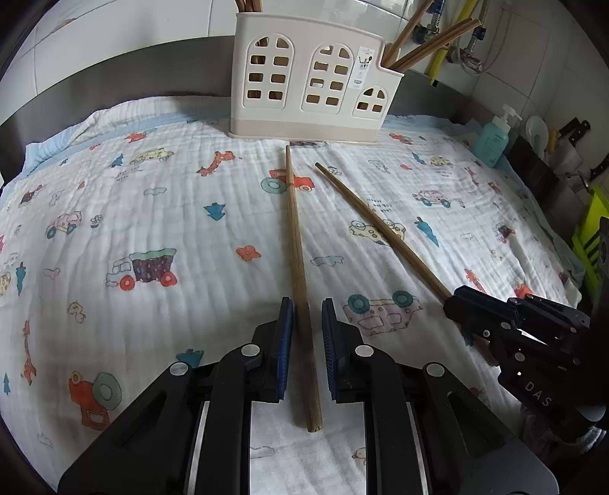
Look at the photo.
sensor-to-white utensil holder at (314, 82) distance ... 20 centimetres.
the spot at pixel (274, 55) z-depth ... 17 centimetres.
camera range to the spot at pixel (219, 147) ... 21 centimetres.
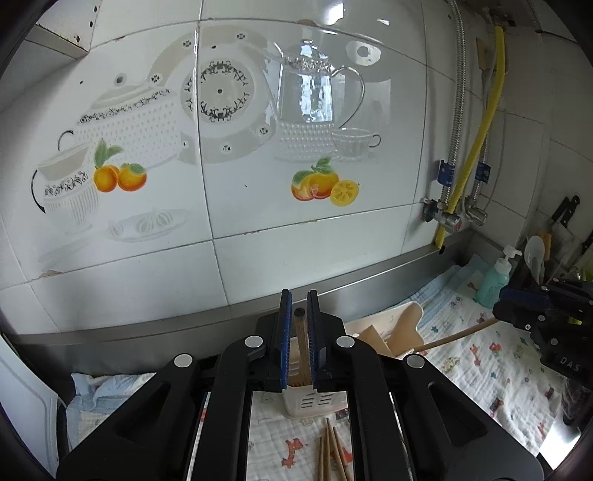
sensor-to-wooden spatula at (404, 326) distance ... 28 centimetres.
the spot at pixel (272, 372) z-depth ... 6 centimetres.
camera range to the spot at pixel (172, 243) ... 23 centimetres.
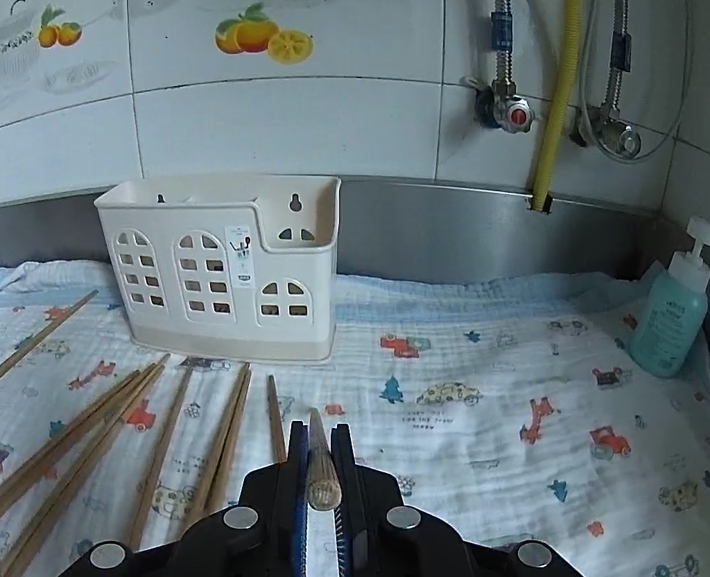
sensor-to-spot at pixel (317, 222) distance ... 35 centimetres.
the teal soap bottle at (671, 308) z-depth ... 33 centimetres.
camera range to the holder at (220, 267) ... 31 centimetres.
